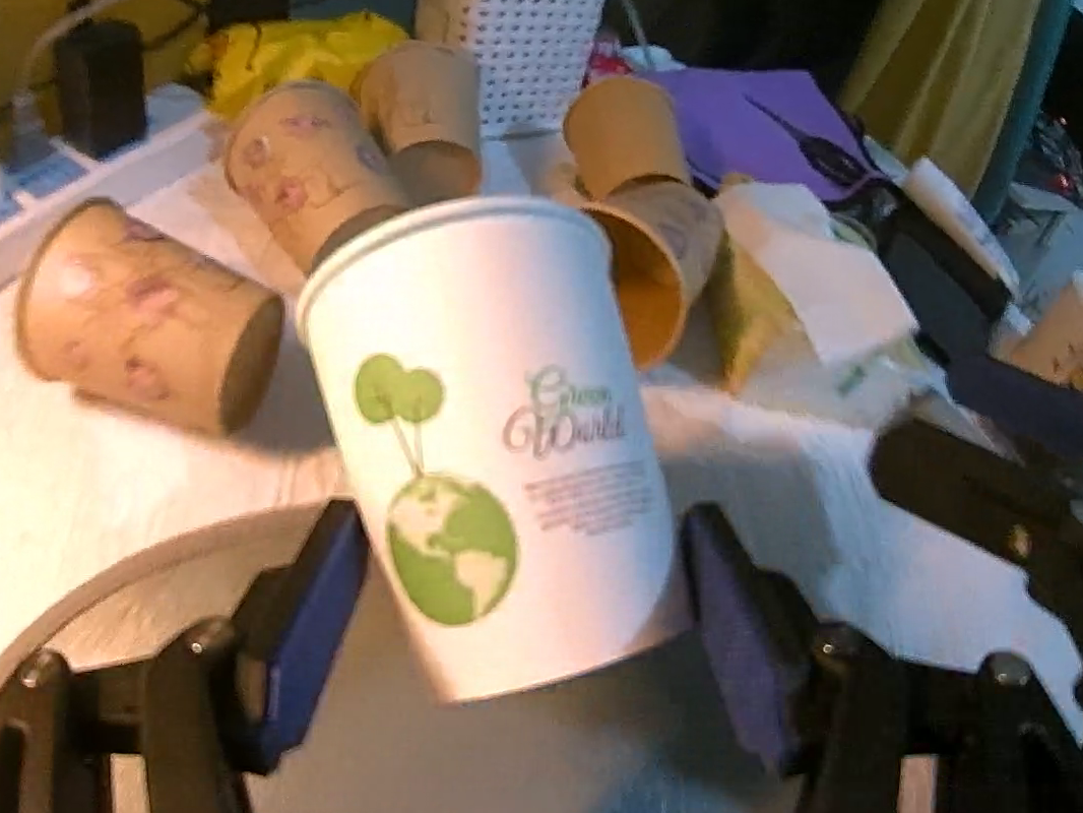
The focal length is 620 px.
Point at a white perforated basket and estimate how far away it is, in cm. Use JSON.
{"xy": [525, 25], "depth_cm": 33.4}
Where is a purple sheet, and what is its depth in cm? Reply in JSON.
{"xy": [768, 126], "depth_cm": 41.1}
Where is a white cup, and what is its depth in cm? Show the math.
Pixel: (463, 337)
Edges: (352, 481), (641, 403)
Size in the image = √((641 − 352)² + (481 − 403)²) = 299 px
Actual size ≈ 5.7 cm
Distance from the camera = focal length × actual size ÷ size in the image = 620 × 5.7 ÷ 299 = 11.8 cm
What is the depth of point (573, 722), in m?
0.160
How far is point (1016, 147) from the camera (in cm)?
73.5
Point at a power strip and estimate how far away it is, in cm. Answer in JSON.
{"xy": [52, 186], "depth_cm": 24.0}
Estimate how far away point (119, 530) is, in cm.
17.0
